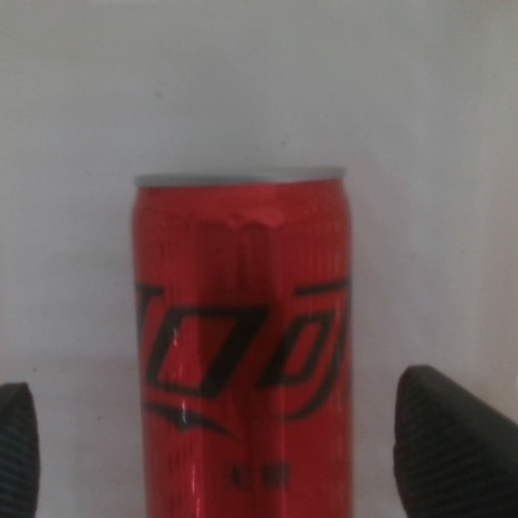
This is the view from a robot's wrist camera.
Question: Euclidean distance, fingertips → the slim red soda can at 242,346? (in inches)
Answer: 1.3 in

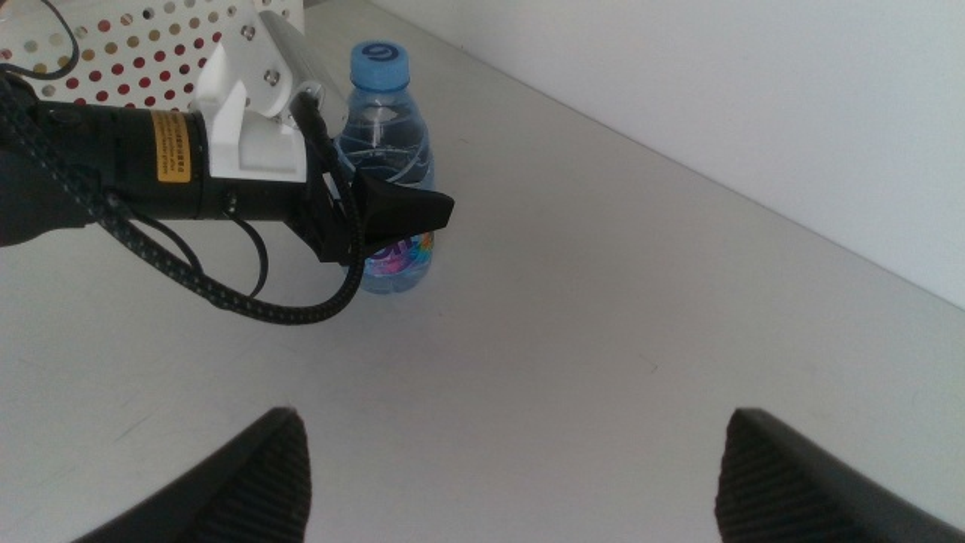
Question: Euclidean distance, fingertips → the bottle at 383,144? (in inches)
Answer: 11.9 in

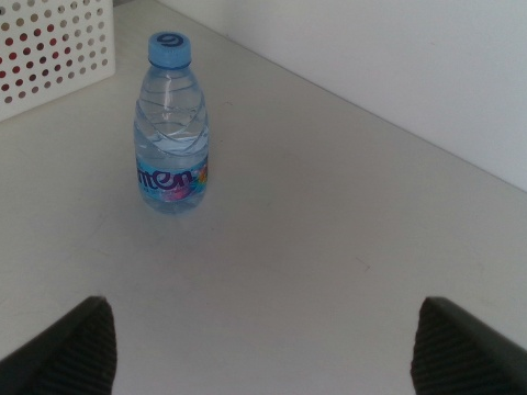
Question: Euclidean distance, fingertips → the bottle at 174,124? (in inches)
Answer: 12.0 in

